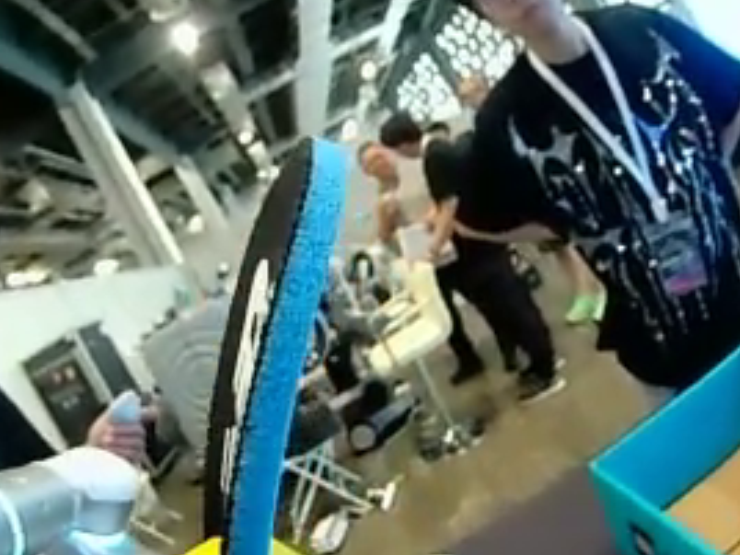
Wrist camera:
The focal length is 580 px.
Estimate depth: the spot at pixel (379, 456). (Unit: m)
3.416 metres
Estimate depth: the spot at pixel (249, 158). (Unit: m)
7.442 metres
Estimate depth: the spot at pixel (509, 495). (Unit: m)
2.297 metres
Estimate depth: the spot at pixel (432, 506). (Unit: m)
2.536 metres
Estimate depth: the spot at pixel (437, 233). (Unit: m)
2.891 metres
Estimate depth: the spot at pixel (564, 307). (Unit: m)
4.239 metres
